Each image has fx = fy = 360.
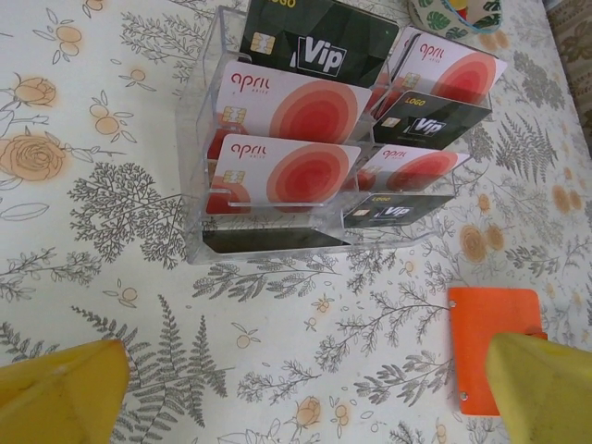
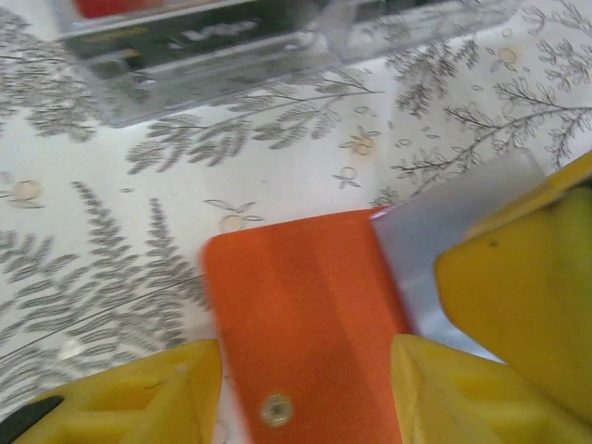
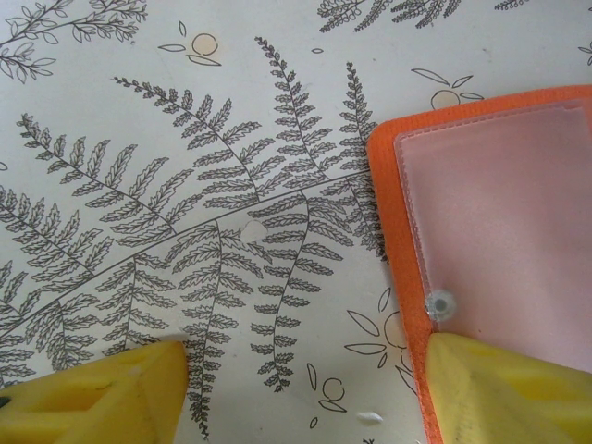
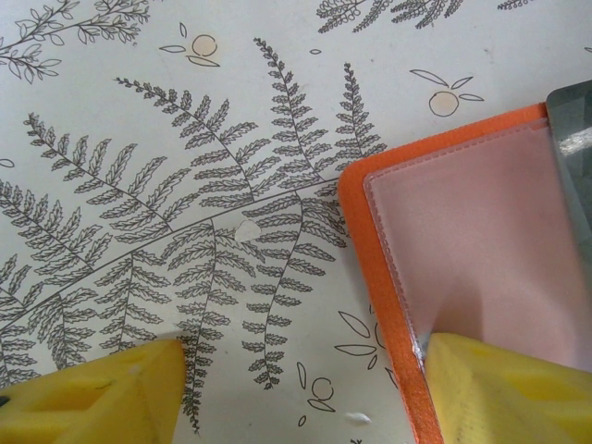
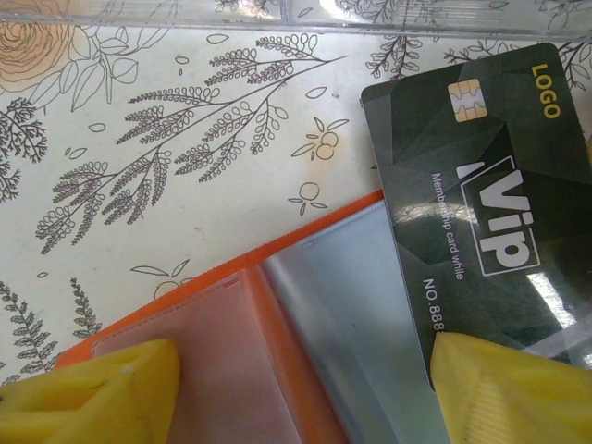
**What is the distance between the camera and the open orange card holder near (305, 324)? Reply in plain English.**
Somewhere near 9.7 centimeters.

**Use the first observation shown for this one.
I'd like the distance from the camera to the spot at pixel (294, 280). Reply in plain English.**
Estimated at 25.5 centimeters.

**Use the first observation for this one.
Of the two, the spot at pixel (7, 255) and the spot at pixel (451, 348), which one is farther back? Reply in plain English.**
That's the spot at pixel (451, 348).

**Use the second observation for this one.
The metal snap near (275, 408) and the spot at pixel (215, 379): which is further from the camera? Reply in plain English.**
Probably the metal snap near (275, 408).

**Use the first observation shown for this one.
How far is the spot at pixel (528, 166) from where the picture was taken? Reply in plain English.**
Depth: 45.8 centimeters.

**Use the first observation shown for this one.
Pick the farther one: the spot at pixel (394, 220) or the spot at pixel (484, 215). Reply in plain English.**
That's the spot at pixel (484, 215).

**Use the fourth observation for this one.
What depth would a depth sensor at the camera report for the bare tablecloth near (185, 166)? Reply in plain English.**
Approximately 10.4 centimeters.

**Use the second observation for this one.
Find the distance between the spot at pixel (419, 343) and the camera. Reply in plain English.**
About 8.4 centimeters from the camera.

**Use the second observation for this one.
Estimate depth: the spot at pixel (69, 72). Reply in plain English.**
Roughly 14.0 centimeters.

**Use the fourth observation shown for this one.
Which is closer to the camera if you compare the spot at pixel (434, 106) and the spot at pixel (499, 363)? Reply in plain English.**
Should be the spot at pixel (499, 363).

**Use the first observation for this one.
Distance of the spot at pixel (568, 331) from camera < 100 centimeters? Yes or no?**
yes

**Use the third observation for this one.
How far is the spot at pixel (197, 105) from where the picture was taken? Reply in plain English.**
It's roughly 10.5 centimeters from the lens.

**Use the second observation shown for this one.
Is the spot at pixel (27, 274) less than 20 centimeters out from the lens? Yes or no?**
yes

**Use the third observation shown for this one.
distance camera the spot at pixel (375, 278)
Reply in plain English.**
It's about 9.9 centimeters away.

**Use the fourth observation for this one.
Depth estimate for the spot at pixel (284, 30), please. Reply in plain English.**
Close to 10.9 centimeters.

